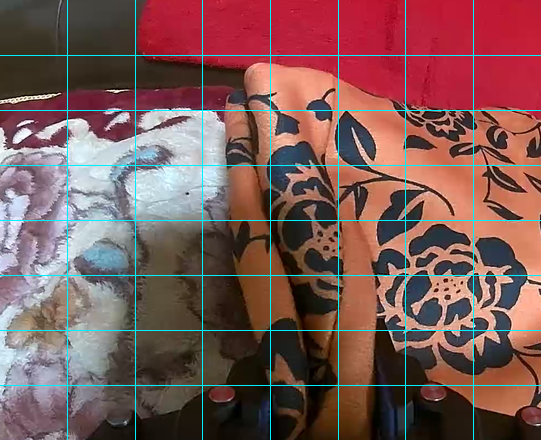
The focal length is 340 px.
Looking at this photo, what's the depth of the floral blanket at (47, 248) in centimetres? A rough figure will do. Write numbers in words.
Sixteen centimetres
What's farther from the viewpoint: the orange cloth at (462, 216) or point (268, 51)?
Point (268, 51)
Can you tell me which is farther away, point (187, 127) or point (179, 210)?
Point (187, 127)
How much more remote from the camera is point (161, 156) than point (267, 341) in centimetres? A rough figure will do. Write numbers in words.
Ten centimetres
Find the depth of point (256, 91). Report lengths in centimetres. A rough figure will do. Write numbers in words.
Sixteen centimetres
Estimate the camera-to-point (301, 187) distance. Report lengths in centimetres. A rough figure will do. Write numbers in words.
Twelve centimetres
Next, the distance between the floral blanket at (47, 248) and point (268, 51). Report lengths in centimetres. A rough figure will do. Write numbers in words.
Twenty-three centimetres
